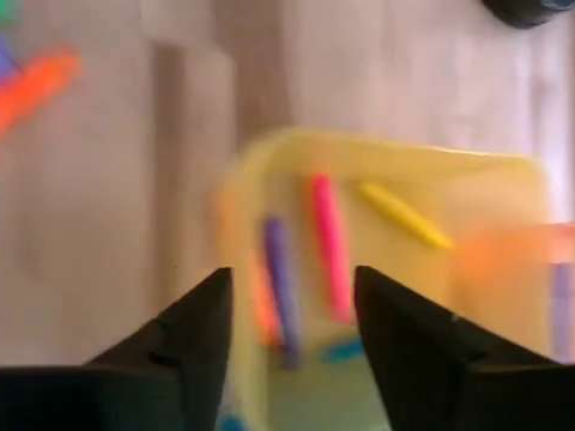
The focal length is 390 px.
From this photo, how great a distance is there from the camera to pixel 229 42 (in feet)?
0.676

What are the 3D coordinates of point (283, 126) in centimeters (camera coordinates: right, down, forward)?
(-0.3, -5.1, 22.2)

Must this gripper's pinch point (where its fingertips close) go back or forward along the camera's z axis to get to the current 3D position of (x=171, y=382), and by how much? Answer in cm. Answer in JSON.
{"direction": "back", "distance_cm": 5.6}

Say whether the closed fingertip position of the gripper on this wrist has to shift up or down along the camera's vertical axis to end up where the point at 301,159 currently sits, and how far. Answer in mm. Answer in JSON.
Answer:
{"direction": "up", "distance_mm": 50}

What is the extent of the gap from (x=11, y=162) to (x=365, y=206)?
0.192 meters

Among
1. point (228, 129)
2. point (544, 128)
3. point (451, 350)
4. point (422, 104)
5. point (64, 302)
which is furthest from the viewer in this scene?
point (544, 128)

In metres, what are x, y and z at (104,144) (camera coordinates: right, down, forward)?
(-0.085, -0.033, 0.175)

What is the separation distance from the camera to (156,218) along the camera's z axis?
0.187 meters

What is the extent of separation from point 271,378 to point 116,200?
0.413 feet

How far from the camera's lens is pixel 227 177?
205mm

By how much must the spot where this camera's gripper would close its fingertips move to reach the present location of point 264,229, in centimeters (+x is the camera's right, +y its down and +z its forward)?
(-1.4, -1.1, 10.4)

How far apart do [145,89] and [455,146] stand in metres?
0.219

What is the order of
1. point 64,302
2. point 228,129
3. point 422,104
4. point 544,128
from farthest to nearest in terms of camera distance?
point 544,128 > point 422,104 > point 228,129 > point 64,302

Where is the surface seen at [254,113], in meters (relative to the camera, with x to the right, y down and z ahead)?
(-0.018, -0.056, 0.213)

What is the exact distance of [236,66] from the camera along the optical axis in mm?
208

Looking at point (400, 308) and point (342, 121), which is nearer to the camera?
point (400, 308)

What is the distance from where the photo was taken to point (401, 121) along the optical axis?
267 mm

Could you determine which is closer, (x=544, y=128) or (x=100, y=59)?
(x=100, y=59)

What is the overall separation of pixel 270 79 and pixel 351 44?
65 millimetres

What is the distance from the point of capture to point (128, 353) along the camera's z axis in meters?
0.060

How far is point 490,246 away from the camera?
28.9 centimetres

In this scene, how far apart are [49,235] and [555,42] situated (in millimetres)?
421

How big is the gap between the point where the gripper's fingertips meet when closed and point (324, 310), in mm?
130

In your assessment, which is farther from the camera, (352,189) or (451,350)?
(352,189)

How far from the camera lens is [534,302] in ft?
0.872

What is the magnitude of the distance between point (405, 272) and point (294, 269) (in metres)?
0.086

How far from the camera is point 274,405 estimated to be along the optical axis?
210 millimetres
